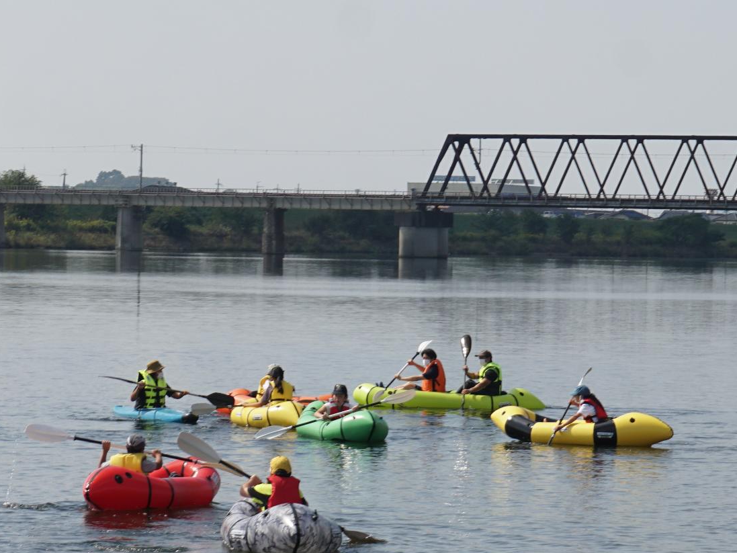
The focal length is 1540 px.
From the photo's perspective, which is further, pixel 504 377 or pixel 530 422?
pixel 504 377

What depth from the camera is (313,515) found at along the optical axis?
73.1ft

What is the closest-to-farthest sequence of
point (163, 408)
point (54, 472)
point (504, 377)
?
point (54, 472) < point (163, 408) < point (504, 377)

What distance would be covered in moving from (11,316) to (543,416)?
4049 cm

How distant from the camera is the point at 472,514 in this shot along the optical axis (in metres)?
25.6

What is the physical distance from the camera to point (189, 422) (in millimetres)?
35202

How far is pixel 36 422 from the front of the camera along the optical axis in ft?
108

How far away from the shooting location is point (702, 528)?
24701 millimetres

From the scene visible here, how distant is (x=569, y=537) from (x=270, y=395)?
13094 mm

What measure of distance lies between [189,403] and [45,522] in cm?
1599

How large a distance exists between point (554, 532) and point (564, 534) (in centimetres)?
19

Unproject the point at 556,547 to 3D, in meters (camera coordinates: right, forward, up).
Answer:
(2.84, 23.29, -4.10)

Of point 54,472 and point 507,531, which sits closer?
point 507,531

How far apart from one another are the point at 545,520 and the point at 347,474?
204 inches

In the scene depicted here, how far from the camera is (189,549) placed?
2278cm

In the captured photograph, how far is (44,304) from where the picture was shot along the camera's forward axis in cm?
7866

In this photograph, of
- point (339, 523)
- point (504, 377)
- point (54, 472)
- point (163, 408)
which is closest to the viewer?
point (339, 523)

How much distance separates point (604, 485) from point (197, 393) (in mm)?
17355

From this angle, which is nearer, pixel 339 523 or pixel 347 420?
pixel 339 523

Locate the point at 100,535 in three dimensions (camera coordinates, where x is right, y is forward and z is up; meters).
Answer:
(-4.05, 23.65, -3.92)

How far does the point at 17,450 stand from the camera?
104 ft

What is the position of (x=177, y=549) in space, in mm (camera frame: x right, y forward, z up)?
(-2786, 22824, -3990)

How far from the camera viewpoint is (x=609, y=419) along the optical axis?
3300 cm
